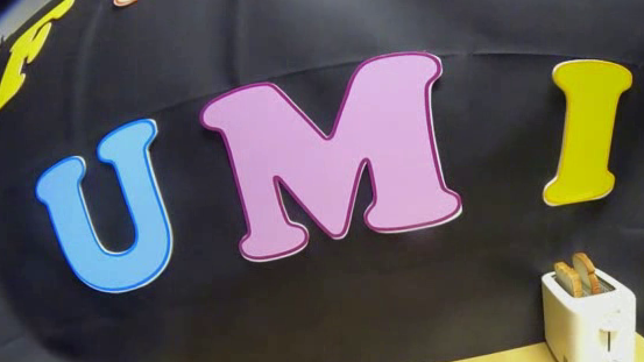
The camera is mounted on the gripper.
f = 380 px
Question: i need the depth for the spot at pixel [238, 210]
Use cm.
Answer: That's 58 cm.

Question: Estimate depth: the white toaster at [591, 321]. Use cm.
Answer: Close to 39 cm.

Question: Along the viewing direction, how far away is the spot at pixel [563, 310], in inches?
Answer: Approximately 18 in.

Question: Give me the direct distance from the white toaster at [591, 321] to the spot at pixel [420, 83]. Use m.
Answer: About 0.47 m apart.

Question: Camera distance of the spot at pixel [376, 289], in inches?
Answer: Estimated at 23 in.

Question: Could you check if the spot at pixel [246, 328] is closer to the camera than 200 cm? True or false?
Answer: true

